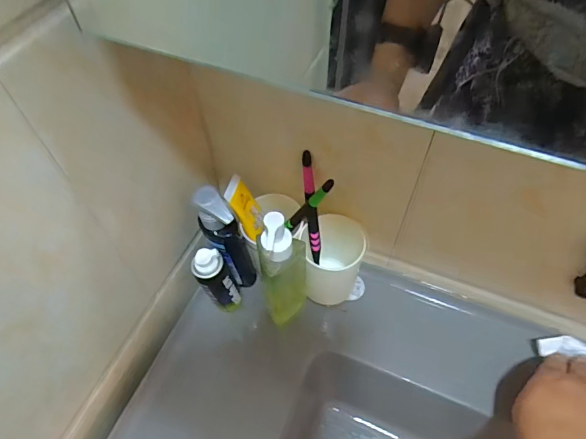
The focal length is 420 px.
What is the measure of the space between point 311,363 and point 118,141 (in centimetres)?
28.9

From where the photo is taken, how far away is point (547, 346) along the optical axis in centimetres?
43.7

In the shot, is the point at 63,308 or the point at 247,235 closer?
the point at 63,308

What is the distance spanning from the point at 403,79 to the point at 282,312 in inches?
15.97

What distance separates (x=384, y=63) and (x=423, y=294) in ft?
1.155

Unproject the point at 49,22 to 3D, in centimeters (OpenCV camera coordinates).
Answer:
(-13.4, -10.9, 23.1)

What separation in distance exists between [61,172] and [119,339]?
0.700ft

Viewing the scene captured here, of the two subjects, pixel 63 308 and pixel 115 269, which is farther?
pixel 115 269

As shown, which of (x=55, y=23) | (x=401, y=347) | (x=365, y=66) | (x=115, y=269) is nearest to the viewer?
(x=55, y=23)

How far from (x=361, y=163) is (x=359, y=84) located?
1.006ft

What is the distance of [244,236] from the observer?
0.429 metres

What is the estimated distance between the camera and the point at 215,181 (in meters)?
0.484

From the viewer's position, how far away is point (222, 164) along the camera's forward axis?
0.477m

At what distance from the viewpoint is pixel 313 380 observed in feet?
1.473

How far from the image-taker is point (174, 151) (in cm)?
39.2

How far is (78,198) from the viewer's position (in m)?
0.289

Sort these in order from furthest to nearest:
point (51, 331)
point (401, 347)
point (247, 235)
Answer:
point (401, 347) > point (247, 235) > point (51, 331)

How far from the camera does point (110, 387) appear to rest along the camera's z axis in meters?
0.427

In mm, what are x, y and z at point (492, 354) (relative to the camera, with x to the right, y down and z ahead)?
(221, 149, 467)

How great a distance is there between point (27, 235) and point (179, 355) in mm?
244

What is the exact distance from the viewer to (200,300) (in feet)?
1.557

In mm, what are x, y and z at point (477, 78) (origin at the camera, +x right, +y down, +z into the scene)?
(307, -236, 705)

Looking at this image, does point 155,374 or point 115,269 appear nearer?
point 115,269
